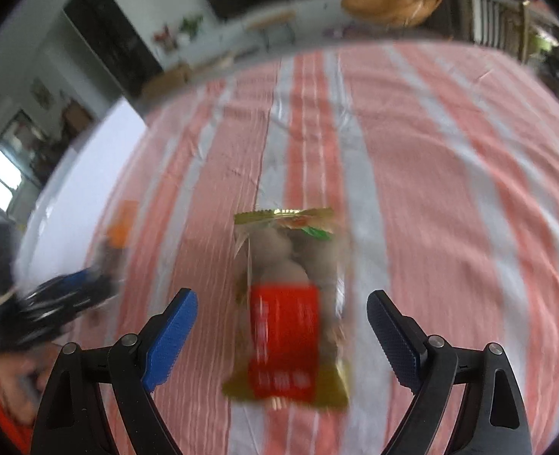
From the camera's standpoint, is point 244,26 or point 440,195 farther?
point 244,26

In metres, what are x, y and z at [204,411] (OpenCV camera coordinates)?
(-0.061, 0.148, 0.139)

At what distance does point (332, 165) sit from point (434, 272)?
12.9cm

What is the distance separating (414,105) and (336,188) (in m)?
0.151

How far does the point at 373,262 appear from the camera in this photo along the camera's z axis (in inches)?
6.17

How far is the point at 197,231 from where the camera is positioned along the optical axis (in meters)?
0.230

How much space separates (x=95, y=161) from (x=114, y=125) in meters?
0.091

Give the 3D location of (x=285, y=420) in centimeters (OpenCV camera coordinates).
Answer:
(0.4, 13.2, 12.2)

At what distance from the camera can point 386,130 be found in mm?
208

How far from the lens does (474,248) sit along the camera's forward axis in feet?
0.426

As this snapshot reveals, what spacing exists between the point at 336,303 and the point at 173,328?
0.268 ft

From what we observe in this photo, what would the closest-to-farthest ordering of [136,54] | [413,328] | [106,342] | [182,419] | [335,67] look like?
[413,328] < [182,419] < [106,342] < [335,67] < [136,54]

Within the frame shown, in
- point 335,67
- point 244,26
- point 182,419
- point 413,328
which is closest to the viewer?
point 413,328

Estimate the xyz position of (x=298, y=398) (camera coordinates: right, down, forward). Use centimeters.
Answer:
(1.0, 9.5, 10.6)

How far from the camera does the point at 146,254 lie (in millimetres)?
245

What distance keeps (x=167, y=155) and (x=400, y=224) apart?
344 mm

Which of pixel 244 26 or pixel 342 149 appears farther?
pixel 244 26

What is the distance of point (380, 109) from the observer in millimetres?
226

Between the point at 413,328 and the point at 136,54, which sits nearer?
the point at 413,328

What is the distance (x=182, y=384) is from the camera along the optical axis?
15.7cm

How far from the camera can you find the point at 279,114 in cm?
27.9

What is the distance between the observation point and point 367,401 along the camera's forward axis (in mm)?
113

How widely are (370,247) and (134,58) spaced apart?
3524mm
